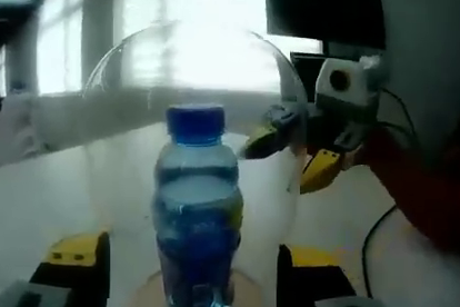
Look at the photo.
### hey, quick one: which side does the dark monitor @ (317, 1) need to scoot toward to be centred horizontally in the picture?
left

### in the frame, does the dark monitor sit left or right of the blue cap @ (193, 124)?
right

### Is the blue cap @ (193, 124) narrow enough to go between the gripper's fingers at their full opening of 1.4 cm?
no

